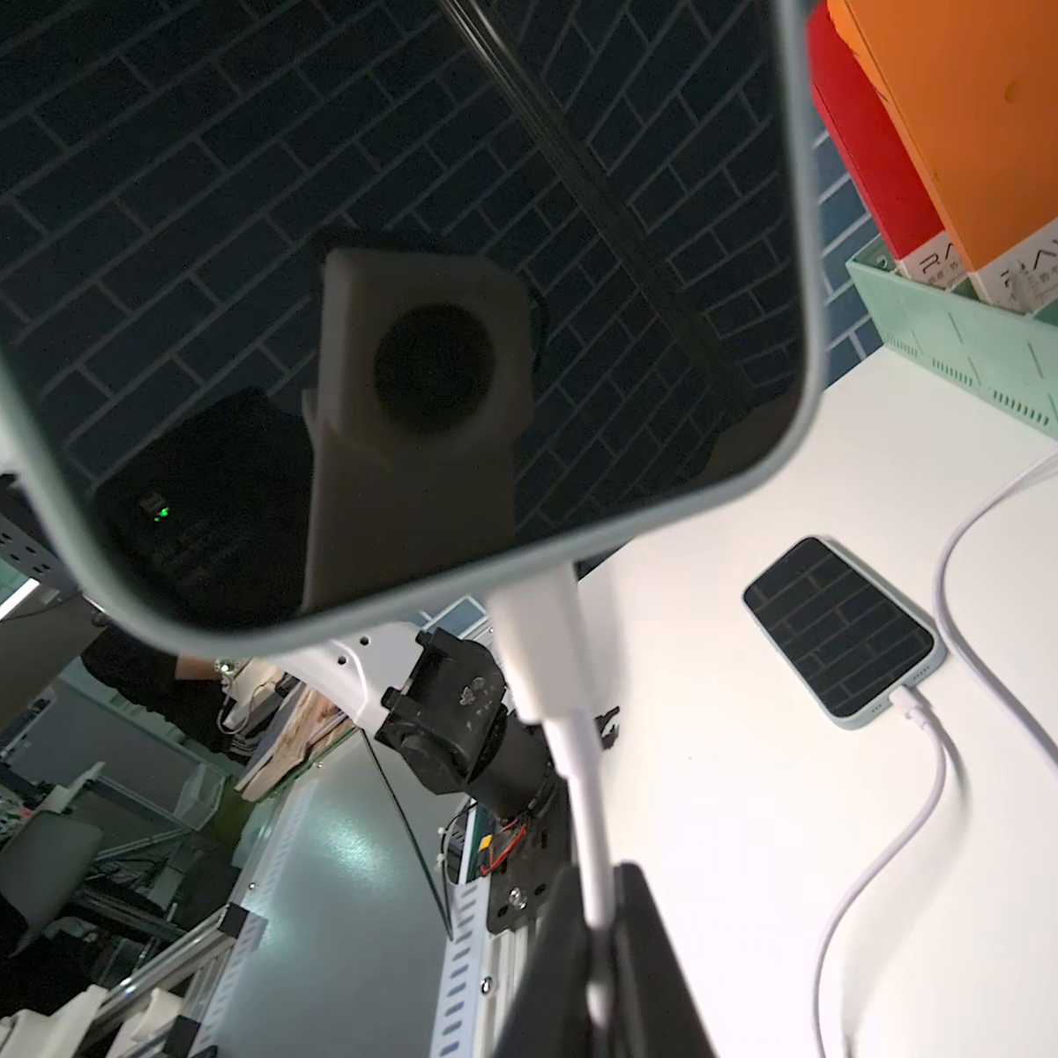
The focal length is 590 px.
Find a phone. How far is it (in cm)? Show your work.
Pixel: (862, 644)
Endpoints: (792, 665), (890, 586)
Apparent span = √((890 − 792)² + (665 − 586)²) = 126 px
Real span ≈ 7.4 cm
Distance = focal length × real span / apparent span = 590 × 7.4 / 126 = 34.7 cm
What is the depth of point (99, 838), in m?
1.892
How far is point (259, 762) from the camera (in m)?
0.829
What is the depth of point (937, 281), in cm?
43.4
